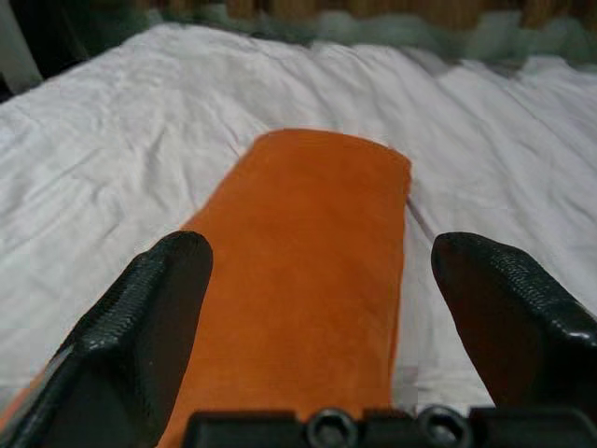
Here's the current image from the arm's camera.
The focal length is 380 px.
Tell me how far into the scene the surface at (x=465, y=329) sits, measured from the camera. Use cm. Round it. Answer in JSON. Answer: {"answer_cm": 9}
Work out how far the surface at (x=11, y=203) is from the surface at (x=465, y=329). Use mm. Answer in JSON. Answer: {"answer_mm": 359}
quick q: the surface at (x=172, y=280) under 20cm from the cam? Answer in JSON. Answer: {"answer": true}
